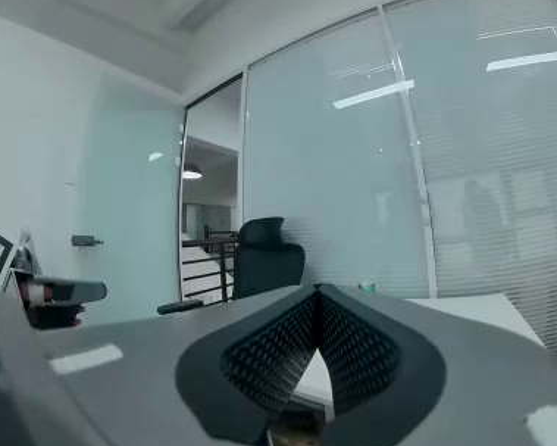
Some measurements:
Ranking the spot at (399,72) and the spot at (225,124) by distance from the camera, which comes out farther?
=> the spot at (225,124)
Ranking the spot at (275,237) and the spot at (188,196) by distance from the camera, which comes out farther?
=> the spot at (188,196)
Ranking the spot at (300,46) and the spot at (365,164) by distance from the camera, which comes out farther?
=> the spot at (300,46)
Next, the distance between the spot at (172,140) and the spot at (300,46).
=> ~1.48 m
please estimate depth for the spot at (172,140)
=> ~2.02 m
